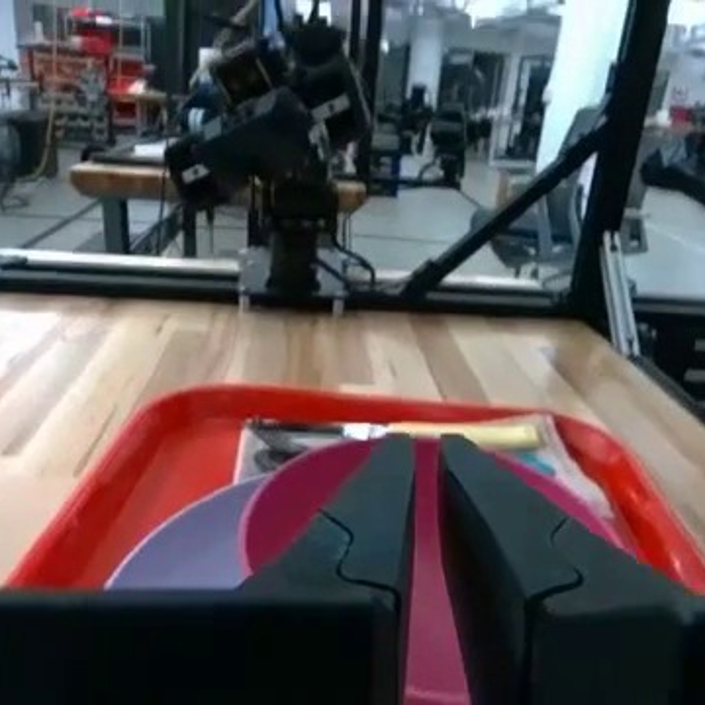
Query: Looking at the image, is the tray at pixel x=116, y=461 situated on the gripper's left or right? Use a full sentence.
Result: In this image, the tray at pixel x=116, y=461 sits on the gripper's left.
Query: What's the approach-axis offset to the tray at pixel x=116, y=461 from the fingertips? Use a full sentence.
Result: Ignoring sideways offset, the tray at pixel x=116, y=461 is ahead of the fingertips along the gripper's axis by 25.0 centimetres.
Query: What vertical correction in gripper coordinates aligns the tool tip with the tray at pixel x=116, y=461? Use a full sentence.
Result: The up/down move of the end effector in its own frame that lines it up with the tray at pixel x=116, y=461 is 13.9 centimetres down.
